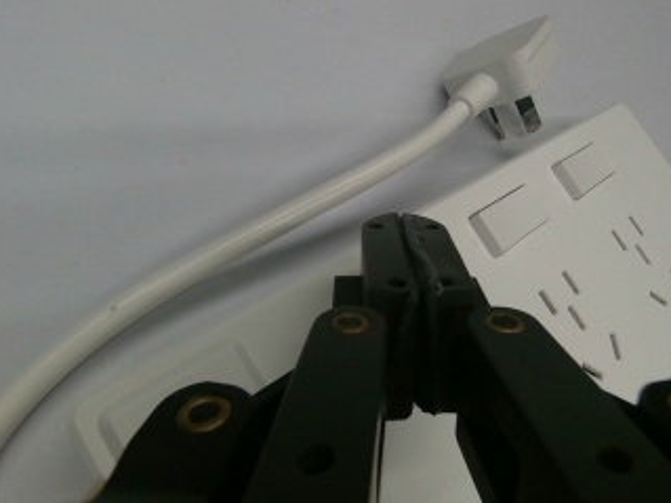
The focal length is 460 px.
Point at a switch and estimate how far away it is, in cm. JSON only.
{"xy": [507, 219], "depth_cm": 13.5}
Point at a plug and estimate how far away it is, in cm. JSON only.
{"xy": [514, 55], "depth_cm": 15.0}
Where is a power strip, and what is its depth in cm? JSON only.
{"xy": [592, 247], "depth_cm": 14.7}
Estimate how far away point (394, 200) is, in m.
0.156
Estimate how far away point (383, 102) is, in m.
0.168
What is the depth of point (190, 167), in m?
0.132
